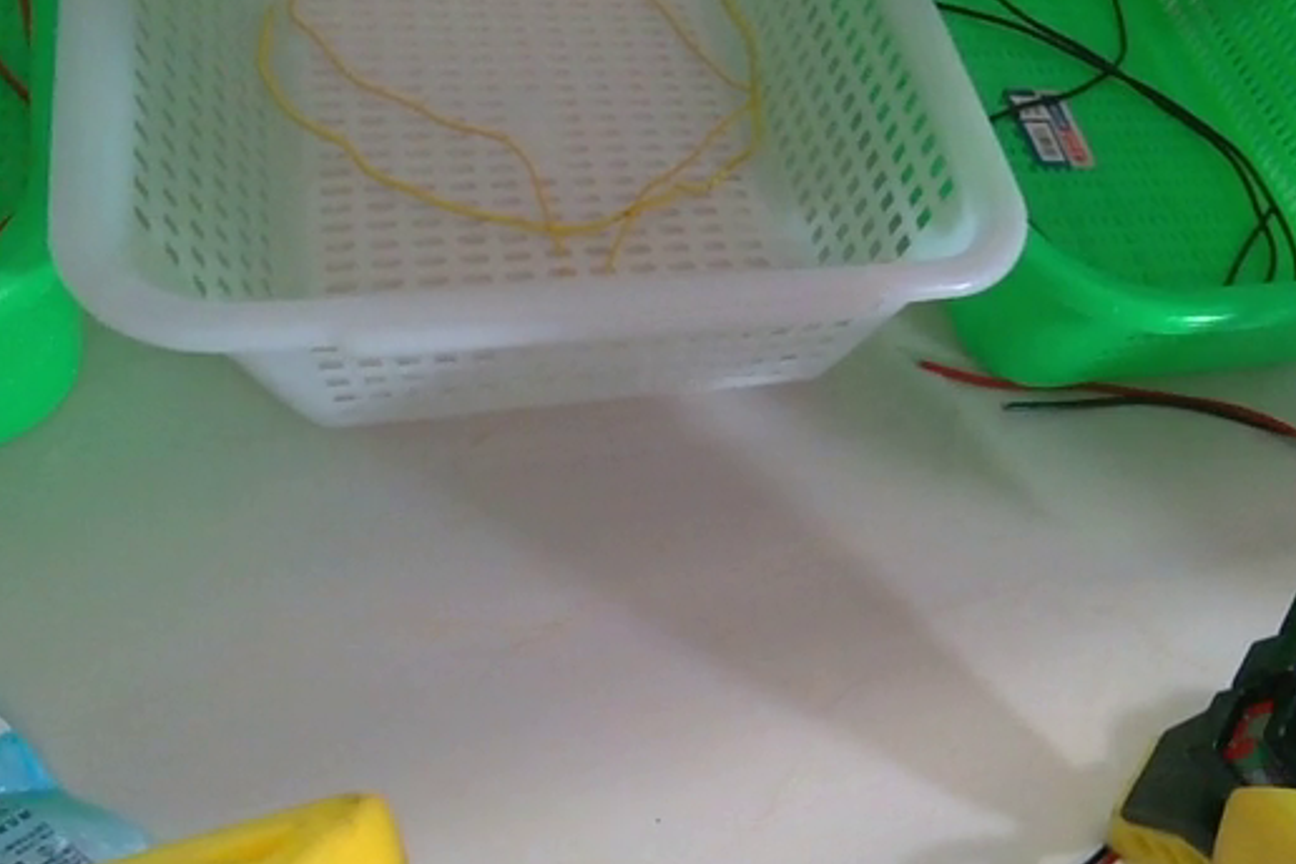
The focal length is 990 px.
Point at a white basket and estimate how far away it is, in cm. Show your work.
Location: (214, 227)
Edge pixels: (54, 149), (998, 149)
Size in pixels = 998 - 54 = 944 px
True size ≈ 26.4 cm
Distance from the camera = focal length · true size / size in pixels = 990 · 26.4 / 944 = 27.7 cm
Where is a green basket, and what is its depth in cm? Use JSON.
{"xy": [1262, 18], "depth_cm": 50.0}
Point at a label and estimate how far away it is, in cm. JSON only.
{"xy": [1051, 126], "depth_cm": 49.5}
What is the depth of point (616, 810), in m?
0.296
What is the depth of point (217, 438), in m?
0.324
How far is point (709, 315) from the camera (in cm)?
26.3
